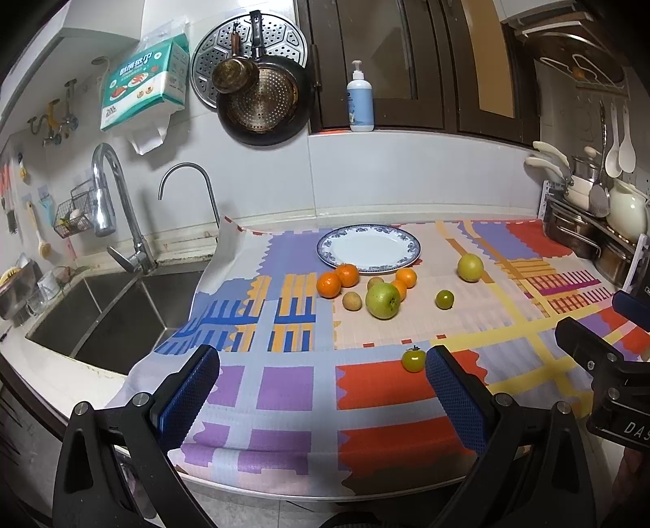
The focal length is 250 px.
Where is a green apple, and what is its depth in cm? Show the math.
Pixel: (382, 297)
Opposite edges: (378, 318), (387, 283)
Span in pixels = √((387 - 378)² + (318 - 283)²) = 36 px
Physical span ≈ 4.9 cm
Depth = focal length · physical span / span in pixels = 250 · 4.9 / 36 = 34.0 cm
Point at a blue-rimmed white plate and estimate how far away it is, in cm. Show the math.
Pixel: (375, 248)
Opposite edges: (316, 248), (420, 248)
Span in pixels = 420 - 316 = 104 px
Physical span ≈ 21.7 cm
Depth = focal length · physical span / span in pixels = 250 · 21.7 / 104 = 52.2 cm
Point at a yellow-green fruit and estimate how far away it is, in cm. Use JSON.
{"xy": [470, 266], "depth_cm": 37.5}
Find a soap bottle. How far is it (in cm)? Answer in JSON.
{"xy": [360, 90], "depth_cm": 45.0}
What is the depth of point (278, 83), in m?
0.404
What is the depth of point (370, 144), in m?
0.520
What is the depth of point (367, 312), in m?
0.360
